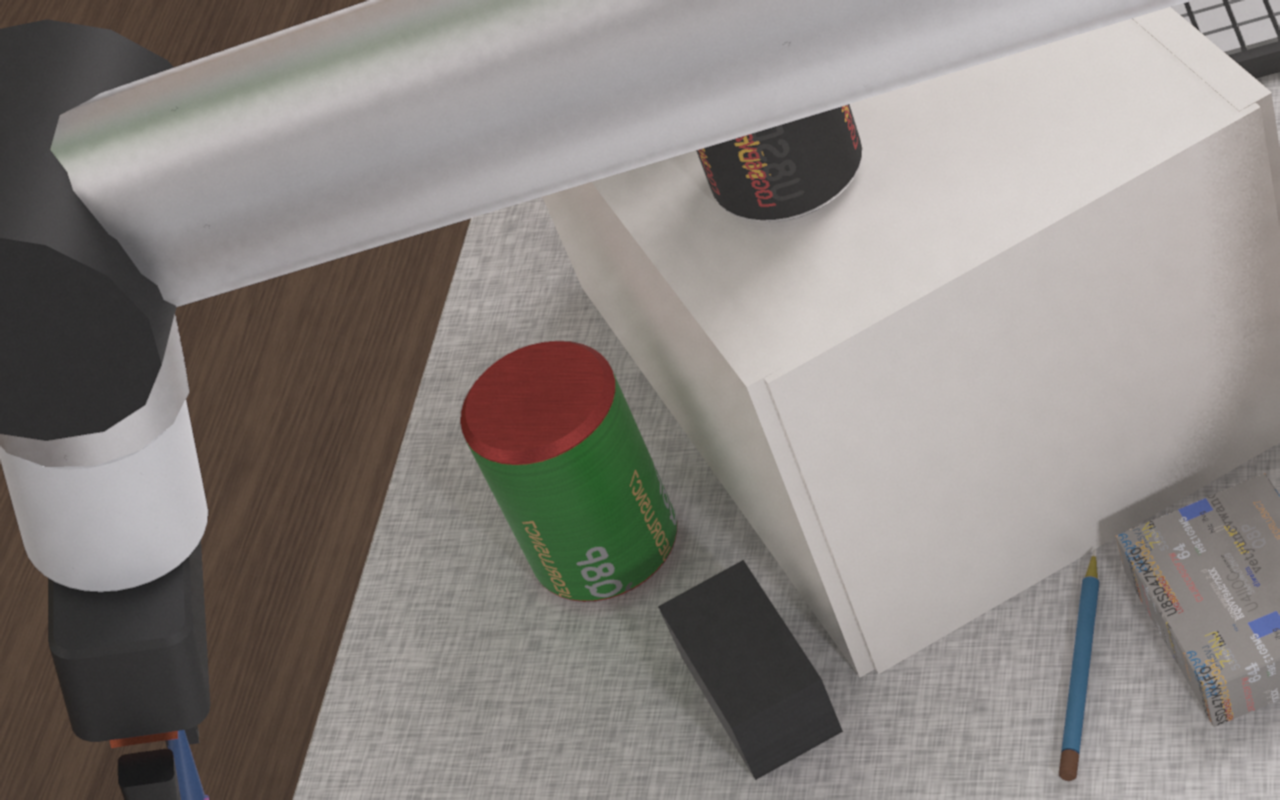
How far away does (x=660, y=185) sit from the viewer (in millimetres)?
1091

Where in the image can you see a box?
[1216, 593]

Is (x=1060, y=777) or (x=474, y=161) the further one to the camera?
(x=1060, y=777)

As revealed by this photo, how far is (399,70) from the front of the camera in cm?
69.6

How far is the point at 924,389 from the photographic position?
3.388 ft

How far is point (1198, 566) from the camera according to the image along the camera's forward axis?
108.3 cm

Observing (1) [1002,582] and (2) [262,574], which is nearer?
(1) [1002,582]

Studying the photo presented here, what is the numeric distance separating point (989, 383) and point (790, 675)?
155mm

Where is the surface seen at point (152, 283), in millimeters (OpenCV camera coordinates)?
(-143, -34, 747)

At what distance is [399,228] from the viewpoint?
28.54 inches

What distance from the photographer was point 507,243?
55.06 inches

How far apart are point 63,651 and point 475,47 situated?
27.5 cm

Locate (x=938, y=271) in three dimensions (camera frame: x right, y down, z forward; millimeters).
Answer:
(118, -51, 1008)

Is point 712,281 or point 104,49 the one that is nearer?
point 104,49

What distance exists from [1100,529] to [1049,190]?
0.19 metres

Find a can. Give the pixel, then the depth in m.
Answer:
(570, 470), 1.137 m

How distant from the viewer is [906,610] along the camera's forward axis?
1111mm

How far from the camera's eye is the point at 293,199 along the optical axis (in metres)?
0.72

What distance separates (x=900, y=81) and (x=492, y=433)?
1.638 feet
